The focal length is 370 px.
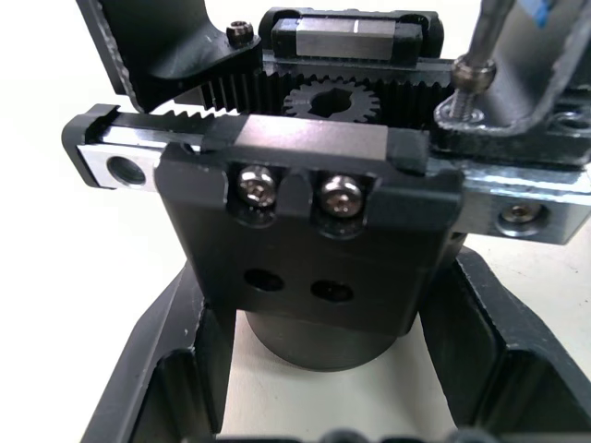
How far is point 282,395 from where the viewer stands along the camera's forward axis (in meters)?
0.084

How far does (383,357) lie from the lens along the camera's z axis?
0.089m

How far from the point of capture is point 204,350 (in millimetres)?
61

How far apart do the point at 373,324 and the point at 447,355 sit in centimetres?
2.3

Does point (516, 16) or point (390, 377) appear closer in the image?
point (516, 16)

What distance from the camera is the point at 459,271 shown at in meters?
0.068

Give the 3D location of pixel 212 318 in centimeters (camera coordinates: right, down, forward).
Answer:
(-1.5, 1.8, 6.5)

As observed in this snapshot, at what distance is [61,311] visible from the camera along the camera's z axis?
9.9 centimetres

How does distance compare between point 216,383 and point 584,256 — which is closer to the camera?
point 216,383

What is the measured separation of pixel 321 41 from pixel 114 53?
0.115 ft

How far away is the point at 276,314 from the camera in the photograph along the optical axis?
2.38 inches

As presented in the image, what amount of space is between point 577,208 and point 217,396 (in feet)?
0.217

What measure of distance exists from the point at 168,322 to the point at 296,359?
35mm

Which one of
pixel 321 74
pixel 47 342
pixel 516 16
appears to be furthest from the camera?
pixel 47 342

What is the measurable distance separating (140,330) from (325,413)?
0.046m

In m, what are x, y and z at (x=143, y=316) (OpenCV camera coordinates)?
(-0.027, 0.017, 0.065)

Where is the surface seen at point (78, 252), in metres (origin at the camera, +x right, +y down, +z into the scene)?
(-0.067, 0.010, 0.112)

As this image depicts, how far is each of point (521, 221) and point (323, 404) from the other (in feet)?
0.192

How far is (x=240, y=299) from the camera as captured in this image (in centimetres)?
5.9

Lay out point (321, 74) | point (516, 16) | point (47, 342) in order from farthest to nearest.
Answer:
point (47, 342)
point (321, 74)
point (516, 16)

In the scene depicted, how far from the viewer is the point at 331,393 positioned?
0.084 m

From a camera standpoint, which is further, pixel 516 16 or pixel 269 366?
pixel 269 366

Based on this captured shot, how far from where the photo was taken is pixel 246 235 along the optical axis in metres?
0.051
